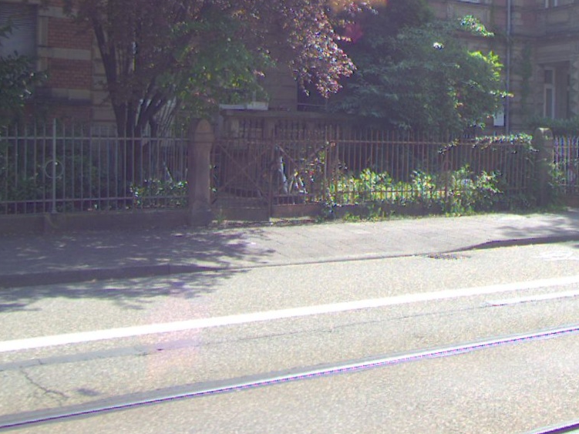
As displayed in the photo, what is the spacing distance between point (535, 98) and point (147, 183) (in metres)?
15.4

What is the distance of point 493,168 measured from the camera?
1497cm

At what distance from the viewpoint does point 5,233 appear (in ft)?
32.1

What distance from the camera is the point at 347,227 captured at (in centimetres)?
1157

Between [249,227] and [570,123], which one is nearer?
[249,227]

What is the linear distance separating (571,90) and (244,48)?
557 inches

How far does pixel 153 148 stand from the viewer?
39.3 ft

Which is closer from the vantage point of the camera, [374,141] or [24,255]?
[24,255]

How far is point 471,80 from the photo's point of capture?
55.9 feet

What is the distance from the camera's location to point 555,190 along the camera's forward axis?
15.4 metres

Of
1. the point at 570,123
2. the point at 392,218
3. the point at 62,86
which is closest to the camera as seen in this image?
the point at 392,218

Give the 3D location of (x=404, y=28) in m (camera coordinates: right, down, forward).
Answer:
(2.91, -4.60, 18.81)

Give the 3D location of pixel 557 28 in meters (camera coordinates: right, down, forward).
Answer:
(7.89, -5.32, 21.83)

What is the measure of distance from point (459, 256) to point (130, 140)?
582 cm

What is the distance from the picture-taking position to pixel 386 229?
1155 centimetres

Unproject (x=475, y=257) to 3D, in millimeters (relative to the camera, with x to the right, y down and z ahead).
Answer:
(2311, 472, 9533)

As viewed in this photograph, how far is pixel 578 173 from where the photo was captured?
16.5 meters

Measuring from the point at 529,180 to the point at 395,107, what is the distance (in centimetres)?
317

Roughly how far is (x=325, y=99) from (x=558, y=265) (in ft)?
38.4

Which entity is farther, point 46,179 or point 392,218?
point 392,218

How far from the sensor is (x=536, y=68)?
2309cm

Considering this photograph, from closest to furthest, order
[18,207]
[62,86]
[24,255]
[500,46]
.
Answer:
[24,255]
[18,207]
[62,86]
[500,46]

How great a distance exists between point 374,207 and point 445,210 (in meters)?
1.49
